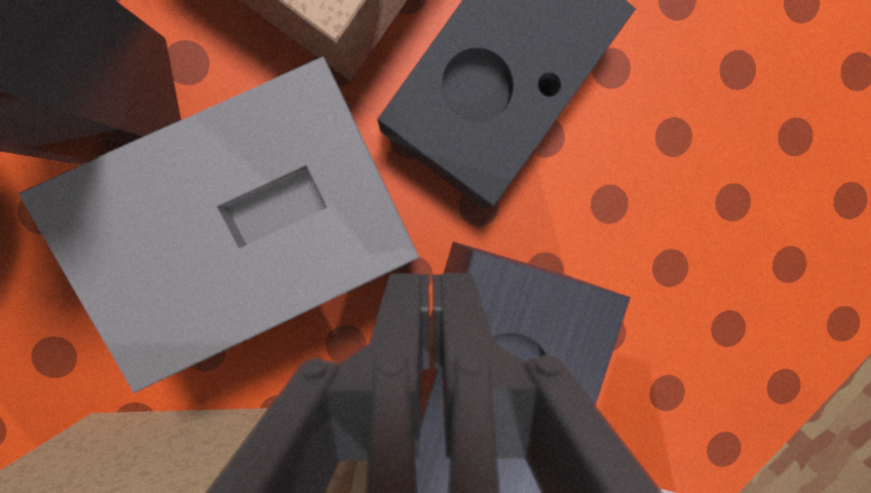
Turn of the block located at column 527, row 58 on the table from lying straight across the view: 54°
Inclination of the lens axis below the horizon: 84°
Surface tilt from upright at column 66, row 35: 0°
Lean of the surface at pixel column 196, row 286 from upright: 90°
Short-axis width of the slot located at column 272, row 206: 1.6 cm
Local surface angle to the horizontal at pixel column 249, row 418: 90°
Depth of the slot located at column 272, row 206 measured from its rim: 0.8 cm
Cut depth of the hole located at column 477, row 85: 0.8 cm
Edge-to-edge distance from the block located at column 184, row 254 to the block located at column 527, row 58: 0.9 cm
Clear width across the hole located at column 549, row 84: 1.0 cm
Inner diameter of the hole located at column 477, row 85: 3.0 cm
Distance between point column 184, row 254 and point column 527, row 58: 15.2 cm
